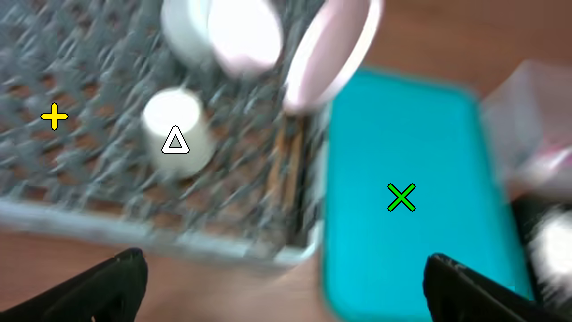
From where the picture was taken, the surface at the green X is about 0.454 metres away.
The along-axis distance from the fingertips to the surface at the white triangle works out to 0.209 metres.
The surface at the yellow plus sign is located 0.431 metres from the end effector's fingertips.
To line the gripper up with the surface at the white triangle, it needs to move 0.115 metres left.
